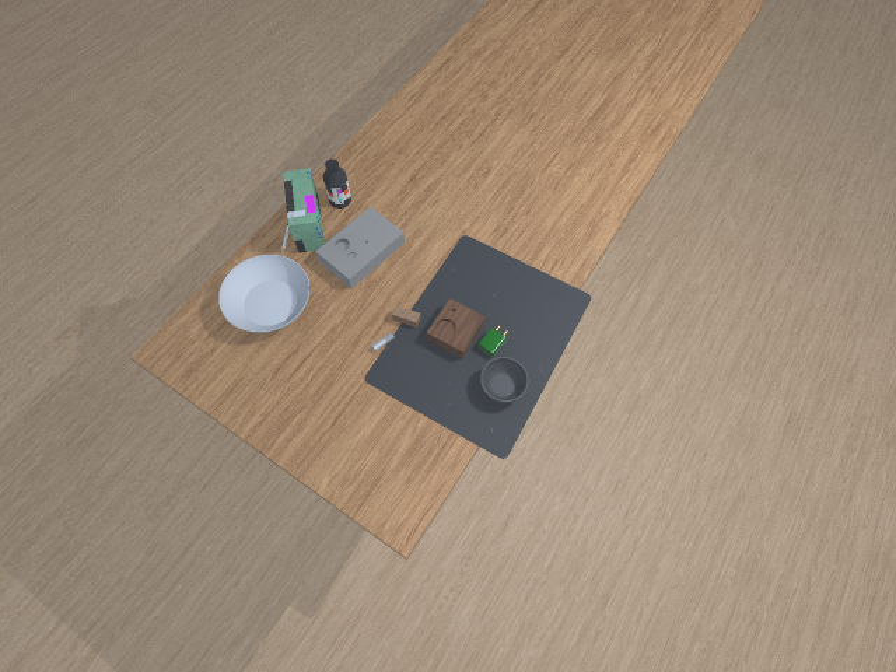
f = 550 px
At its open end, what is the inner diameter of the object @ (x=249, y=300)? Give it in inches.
7.3
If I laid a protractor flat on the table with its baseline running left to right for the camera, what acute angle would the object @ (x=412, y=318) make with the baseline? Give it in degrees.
19
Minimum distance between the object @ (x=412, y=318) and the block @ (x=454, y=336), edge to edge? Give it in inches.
1.3
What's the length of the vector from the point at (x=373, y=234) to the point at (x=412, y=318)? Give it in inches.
8.8
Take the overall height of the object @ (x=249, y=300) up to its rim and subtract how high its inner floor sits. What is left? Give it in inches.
1.8
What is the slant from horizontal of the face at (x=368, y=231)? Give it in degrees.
0
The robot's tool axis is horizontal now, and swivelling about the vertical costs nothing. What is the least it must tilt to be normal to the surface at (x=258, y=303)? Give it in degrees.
90
